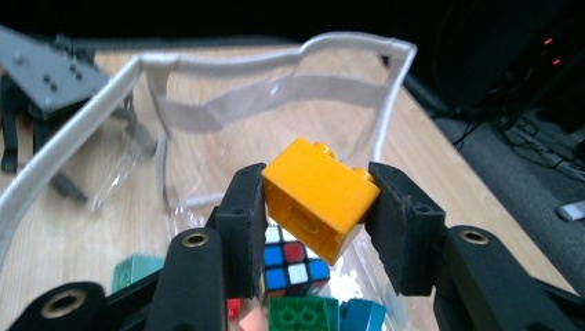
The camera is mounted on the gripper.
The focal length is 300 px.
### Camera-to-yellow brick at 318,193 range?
The estimated depth of the yellow brick at 318,193 from the camera is 85 millimetres.

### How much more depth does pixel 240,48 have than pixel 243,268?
The range offset of pixel 240,48 beyond pixel 243,268 is 453 millimetres.

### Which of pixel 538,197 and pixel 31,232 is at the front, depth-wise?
Of pixel 538,197 and pixel 31,232, the shallower in depth is pixel 31,232.

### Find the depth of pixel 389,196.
In this image, the depth of pixel 389,196 is roughly 80 millimetres.

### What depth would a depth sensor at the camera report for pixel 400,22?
Along the camera's viewing axis, pixel 400,22 is 1410 millimetres out.

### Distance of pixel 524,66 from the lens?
Pixel 524,66 has a depth from the camera of 1488 millimetres.

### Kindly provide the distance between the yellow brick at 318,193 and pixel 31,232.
The segment joining the yellow brick at 318,193 and pixel 31,232 has a length of 326 millimetres.

